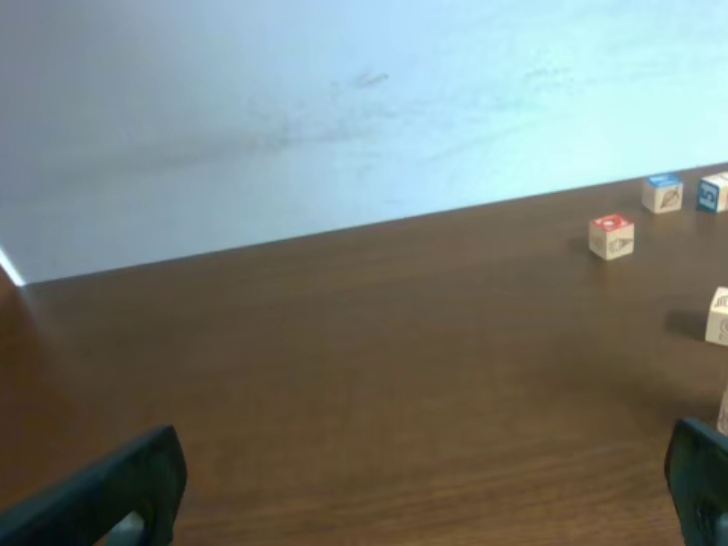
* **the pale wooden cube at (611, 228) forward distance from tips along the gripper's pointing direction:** 0.35 m
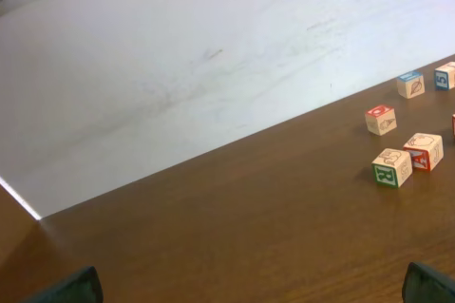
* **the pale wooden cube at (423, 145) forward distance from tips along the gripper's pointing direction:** 0.25 m
